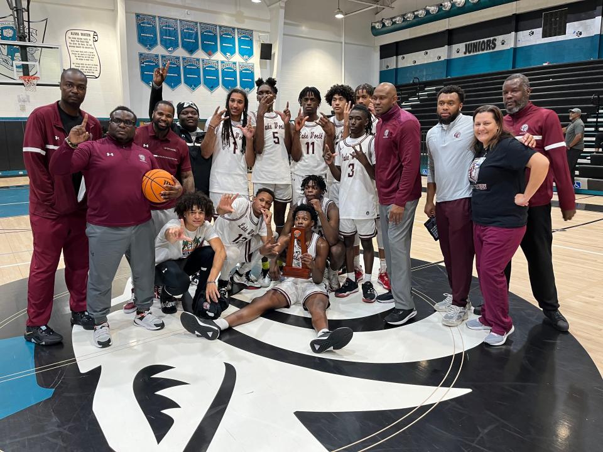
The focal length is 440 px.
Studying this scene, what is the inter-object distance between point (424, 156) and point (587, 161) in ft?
16.6

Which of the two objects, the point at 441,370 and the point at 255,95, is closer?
the point at 441,370

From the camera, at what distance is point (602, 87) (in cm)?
1241

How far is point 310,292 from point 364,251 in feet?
2.80

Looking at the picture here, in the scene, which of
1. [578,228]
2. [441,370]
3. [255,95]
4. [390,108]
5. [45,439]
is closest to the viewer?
[45,439]

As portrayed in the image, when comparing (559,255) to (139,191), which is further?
(559,255)

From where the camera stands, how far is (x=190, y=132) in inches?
184

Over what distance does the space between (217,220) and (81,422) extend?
230 cm

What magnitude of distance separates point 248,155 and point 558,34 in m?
14.3

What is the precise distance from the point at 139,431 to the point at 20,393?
95 centimetres

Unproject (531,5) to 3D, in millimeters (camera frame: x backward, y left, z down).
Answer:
(-14586, -7644, -7351)

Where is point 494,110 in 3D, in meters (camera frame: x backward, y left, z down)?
(-3.09, -1.36, -0.81)

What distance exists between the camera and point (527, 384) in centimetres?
274

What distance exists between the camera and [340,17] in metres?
17.7

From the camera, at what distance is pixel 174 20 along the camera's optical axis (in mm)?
14930

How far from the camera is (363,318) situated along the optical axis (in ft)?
12.4

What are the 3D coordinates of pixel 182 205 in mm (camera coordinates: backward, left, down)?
(-3699, 1005, -172)

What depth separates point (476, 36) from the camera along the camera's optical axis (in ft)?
54.2

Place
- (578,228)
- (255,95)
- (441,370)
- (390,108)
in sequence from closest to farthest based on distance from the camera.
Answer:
(441,370), (390,108), (578,228), (255,95)

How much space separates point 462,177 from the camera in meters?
3.44

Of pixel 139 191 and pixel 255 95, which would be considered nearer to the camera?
pixel 139 191

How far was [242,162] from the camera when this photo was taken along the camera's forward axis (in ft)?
15.0

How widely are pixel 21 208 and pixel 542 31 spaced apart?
640 inches
